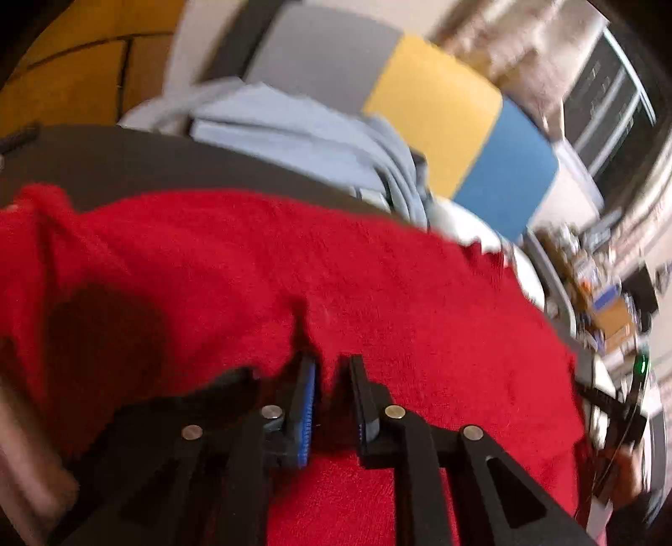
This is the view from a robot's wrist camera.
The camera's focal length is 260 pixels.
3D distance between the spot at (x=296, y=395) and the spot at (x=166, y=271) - 9.8 cm
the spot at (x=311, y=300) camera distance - 15.0 cm
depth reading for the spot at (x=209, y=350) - 11.3 cm
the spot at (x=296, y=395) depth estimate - 8.6 cm
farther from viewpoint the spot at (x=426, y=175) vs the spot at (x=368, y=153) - the spot at (x=426, y=175)
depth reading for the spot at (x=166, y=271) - 12.1 cm
